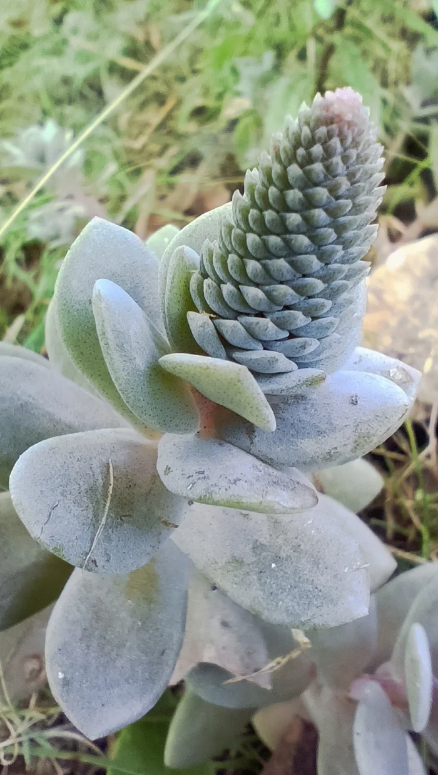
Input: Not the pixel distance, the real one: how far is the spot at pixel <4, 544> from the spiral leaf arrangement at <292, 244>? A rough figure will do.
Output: 135 millimeters
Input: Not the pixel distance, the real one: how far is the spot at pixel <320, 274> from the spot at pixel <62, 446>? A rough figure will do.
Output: 89 millimeters
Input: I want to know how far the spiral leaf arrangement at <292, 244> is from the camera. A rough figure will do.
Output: 224 millimeters
